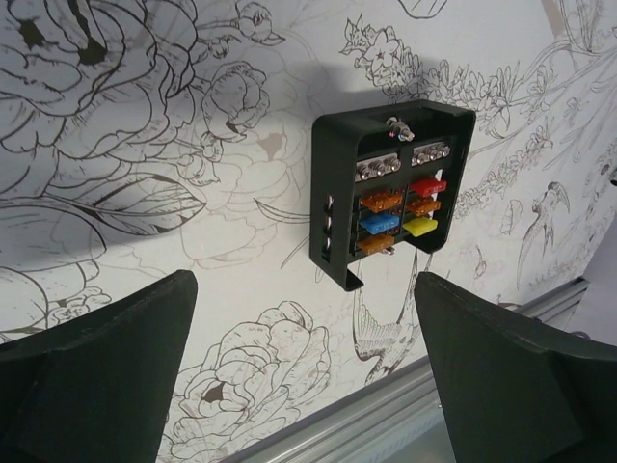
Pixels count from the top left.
What is the range offset of point (79, 66) behind point (120, 445), in centimetres?

2.8

How far does point (438, 144) lie from the point of view of this shot, in centimetres?

20.6

By what amount is point (298, 360) deeper than point (67, 125), in centimetres?

14.0

Find the depth of point (388, 384). Give it in centimetres.

37.5

Distance, point (79, 66) to point (222, 41), in centimetres?

5.0

Compute the depth of point (222, 41) in camera coordinates. Give it in centimetres.

14.2

